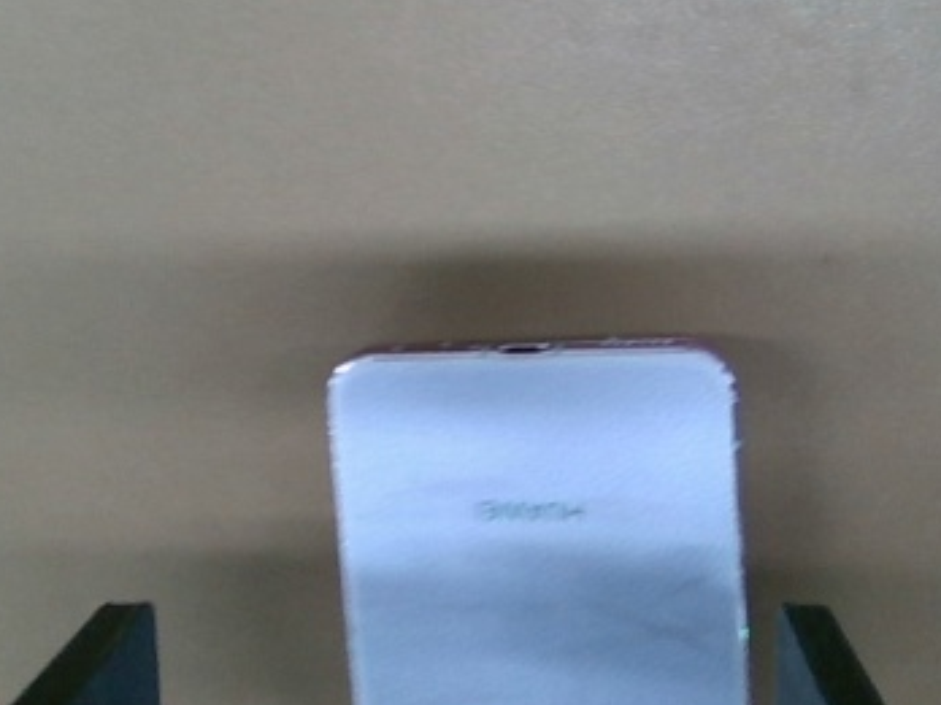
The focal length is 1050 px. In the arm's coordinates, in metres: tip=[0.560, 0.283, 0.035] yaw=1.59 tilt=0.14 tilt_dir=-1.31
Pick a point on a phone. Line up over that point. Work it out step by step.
Phone: at (539, 492)
Spot straight below the gripper: (496, 556)
Error right in the picture ≈ 0.008 m
Error up in the picture ≈ 0.012 m
Picture right, in the arm's axes = (cos(yaw), sin(yaw)) = (cos(1.59), sin(1.59)) = (-0.019, 1.000)
Picture up, in the arm's axes = (-sin(yaw), cos(yaw)) = (-1.000, -0.019)
Move = error right * picture right + error up * picture up = 0.008 * (-0.019, 1.000) + 0.012 * (-1.000, -0.019) = (-0.012, 0.008) m
New position = tip + move = (0.560, 0.283) + (-0.012, 0.008) = (0.548, 0.291) m
Length of the move = sqrt((-0.012)^2 + 0.008^2) = 0.014 m
Lined up before the move (within 0.02 m)? 0.014 < 0.02, so yes
